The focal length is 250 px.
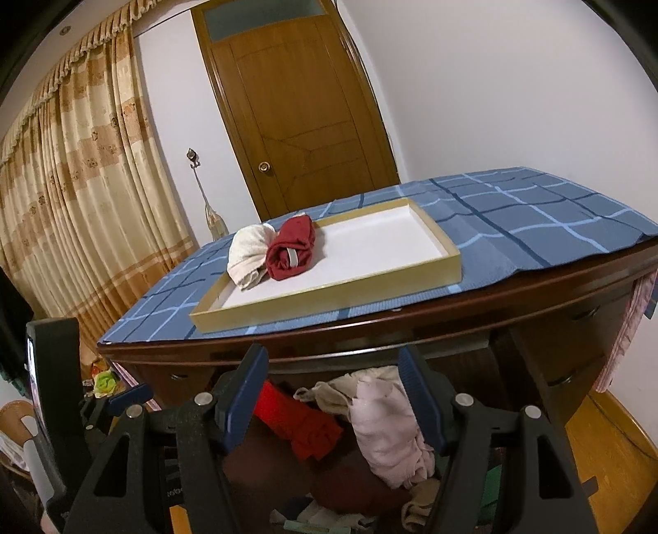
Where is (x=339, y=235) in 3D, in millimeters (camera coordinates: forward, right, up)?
(436, 14, 83)

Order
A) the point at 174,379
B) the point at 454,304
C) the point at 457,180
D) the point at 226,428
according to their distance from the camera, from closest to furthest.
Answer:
the point at 226,428, the point at 454,304, the point at 174,379, the point at 457,180

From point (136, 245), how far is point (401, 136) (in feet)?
5.786

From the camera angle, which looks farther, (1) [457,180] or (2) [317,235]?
(1) [457,180]

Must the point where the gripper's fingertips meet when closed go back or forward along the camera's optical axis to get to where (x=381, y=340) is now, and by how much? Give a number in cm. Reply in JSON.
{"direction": "forward", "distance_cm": 11.4}

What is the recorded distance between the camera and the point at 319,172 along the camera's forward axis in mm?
1401

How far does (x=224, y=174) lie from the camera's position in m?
1.287

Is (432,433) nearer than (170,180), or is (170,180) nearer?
(432,433)

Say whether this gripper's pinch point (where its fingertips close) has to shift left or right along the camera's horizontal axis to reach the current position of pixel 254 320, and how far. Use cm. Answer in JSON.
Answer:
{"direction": "left", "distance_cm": 8.5}

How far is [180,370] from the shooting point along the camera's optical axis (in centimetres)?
42.1

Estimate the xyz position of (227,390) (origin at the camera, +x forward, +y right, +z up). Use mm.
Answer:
(80, -37, -39)

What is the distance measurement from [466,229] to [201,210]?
1.464m

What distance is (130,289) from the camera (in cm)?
127.5

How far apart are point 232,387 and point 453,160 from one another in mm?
1232

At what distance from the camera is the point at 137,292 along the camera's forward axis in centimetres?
130.0

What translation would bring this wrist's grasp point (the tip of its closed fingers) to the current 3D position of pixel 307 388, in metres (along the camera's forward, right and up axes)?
(0.224, -0.037, -0.121)

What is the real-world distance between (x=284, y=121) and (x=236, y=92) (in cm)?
36.4

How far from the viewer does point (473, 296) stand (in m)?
0.202

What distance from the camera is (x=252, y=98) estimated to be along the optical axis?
112.2cm

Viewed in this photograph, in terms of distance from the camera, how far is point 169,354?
0.313 metres

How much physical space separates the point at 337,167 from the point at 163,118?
1.165 m

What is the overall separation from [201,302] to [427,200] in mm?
459

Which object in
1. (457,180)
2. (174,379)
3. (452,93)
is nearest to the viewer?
(174,379)

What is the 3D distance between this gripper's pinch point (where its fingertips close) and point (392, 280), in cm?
11.5

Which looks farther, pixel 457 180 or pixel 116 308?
pixel 116 308

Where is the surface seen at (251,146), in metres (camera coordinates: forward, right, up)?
(1.251, -0.459, 0.788)

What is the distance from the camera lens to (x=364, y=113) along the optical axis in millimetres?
1281
